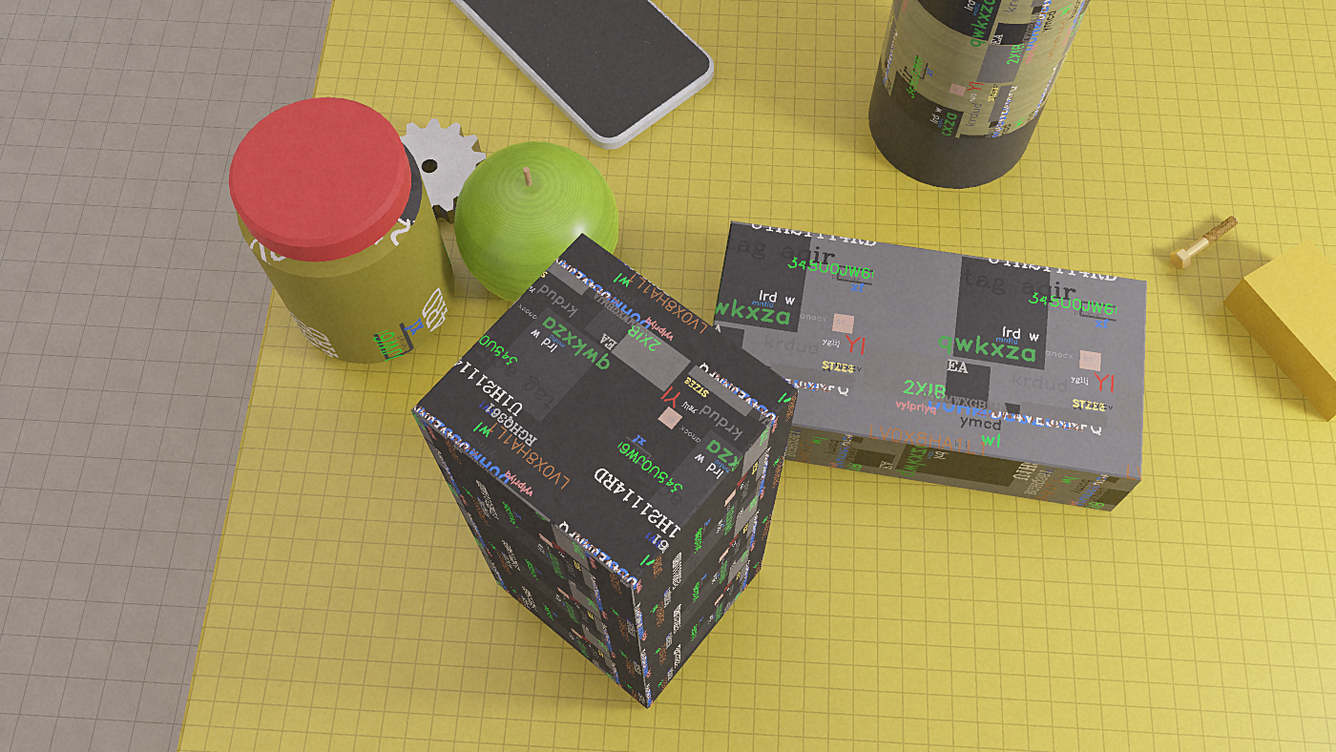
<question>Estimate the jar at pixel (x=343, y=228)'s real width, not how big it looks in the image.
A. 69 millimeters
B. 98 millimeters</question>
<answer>A.</answer>
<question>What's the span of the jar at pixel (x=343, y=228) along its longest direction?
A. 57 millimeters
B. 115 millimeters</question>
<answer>B.</answer>
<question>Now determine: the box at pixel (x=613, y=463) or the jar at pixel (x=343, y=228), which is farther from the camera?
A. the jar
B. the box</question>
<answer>A.</answer>
